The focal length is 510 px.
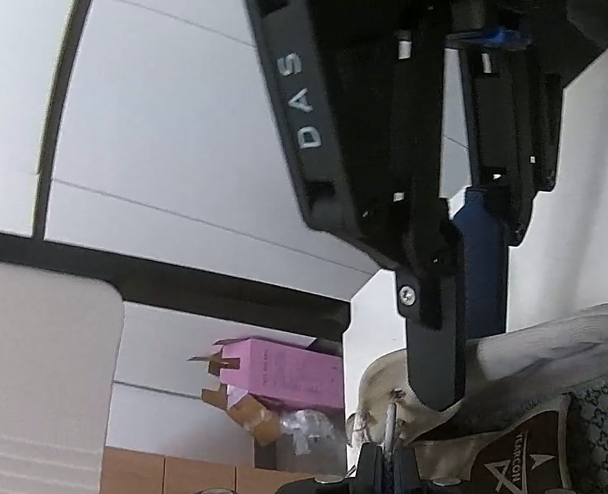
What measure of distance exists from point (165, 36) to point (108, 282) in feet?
1.263

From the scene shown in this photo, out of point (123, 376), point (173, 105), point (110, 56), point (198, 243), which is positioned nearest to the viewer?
point (110, 56)

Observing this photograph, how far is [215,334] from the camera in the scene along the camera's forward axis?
1192 mm

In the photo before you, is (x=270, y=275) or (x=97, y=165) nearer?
(x=97, y=165)

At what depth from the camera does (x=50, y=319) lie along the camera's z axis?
0.348m

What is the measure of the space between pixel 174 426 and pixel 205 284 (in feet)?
3.665

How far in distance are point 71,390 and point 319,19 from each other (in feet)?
1.017

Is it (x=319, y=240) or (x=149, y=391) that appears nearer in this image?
(x=319, y=240)

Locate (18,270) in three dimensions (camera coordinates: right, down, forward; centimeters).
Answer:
(-22.5, 0.9, 35.9)

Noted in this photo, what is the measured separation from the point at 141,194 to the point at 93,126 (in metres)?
0.159

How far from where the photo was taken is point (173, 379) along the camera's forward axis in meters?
1.366

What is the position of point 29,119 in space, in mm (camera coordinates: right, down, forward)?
(-426, -210, 700)

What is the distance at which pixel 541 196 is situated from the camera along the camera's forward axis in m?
0.259

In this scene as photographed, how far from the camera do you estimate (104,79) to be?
66.2 cm

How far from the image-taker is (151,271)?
39.5 centimetres

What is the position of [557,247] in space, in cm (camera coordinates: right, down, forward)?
(12.7, -0.3, 23.8)

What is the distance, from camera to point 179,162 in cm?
79.5

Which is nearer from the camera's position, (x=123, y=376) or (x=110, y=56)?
(x=110, y=56)

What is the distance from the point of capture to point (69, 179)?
80.4 cm

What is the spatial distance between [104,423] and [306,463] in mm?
857

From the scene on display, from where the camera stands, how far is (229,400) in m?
1.160

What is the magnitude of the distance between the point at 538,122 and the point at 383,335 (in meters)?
0.239

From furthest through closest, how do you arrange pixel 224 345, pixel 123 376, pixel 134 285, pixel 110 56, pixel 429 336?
pixel 123 376, pixel 224 345, pixel 110 56, pixel 134 285, pixel 429 336
